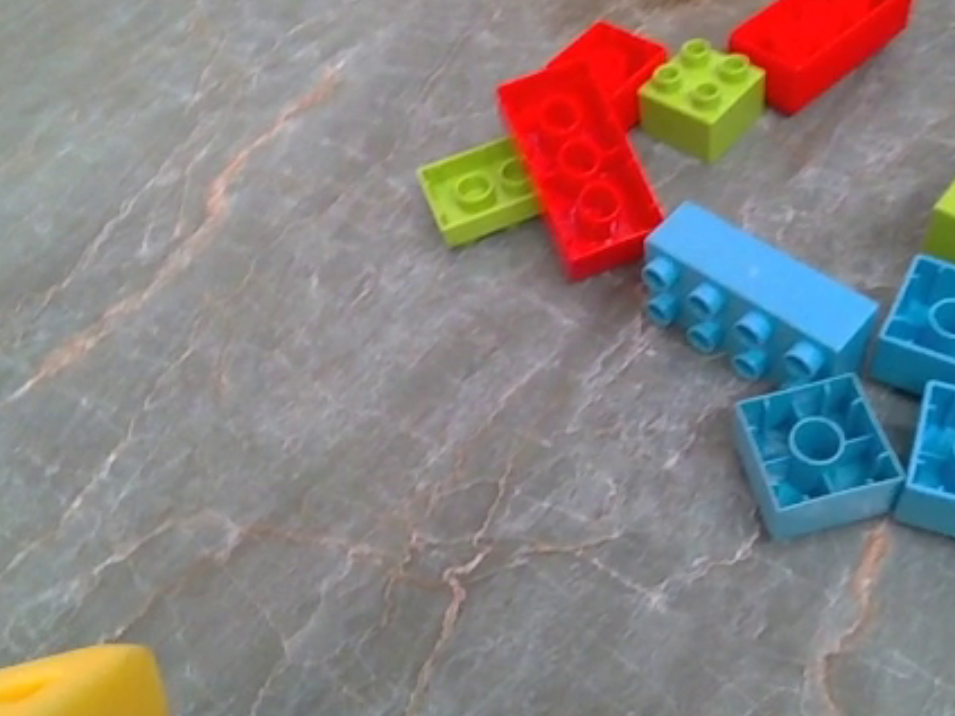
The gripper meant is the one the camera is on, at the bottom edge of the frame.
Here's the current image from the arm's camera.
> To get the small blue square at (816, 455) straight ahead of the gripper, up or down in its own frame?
Down.
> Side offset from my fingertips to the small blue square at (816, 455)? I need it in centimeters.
Right: 6.2 centimeters.
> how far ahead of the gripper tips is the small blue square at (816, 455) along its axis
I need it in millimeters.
Approximately 125 millimeters.
